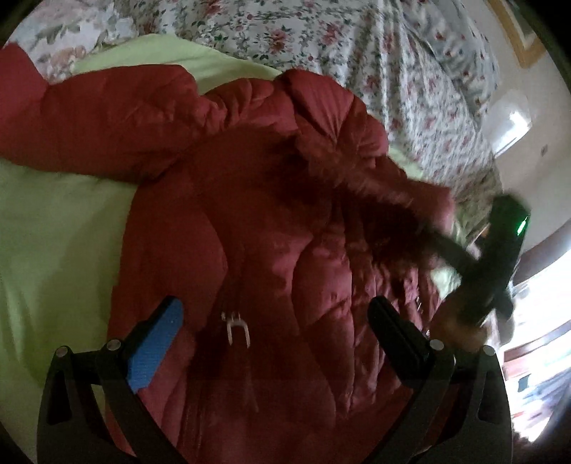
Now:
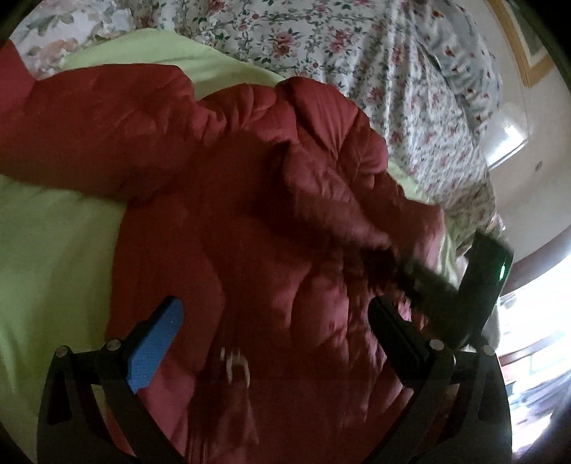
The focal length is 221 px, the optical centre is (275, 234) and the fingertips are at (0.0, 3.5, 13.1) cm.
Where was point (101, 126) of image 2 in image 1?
[112, 119]
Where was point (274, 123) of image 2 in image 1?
[271, 111]
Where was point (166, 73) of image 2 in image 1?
[171, 72]
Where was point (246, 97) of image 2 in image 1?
[245, 89]
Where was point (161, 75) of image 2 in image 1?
[166, 74]
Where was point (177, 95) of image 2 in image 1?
[182, 89]
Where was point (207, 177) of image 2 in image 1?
[210, 158]
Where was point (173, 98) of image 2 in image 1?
[179, 91]
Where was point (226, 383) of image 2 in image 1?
[226, 342]
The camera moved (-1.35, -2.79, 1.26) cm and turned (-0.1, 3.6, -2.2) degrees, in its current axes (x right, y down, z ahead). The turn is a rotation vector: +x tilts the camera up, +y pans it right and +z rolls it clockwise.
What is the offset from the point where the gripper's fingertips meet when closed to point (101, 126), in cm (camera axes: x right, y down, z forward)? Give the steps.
In image 1: (112, 119)
Lens distortion: too large to triangulate
Depth: about 13.7 cm
Right of the camera: about -16.0 cm
Down from the camera: about -9.8 cm
From the fingertips = (right, down, depth) - fingertips = (-16.0, -9.8, 13.7) - (0.0, 3.5, 13.1) = (-16.0, -13.3, 0.6) cm
Between the fingers? no
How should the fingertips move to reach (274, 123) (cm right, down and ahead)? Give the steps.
In image 1: (271, 111)
Lens distortion: too large to triangulate
Depth: about 25.0 cm
Right of the camera: about -0.2 cm
Down from the camera: about -13.7 cm
From the fingertips = (right, down, depth) - fingertips = (-0.2, -13.7, 25.0) - (0.0, 3.5, 13.1) = (-0.2, -17.2, 11.9) cm
Between the fingers? no
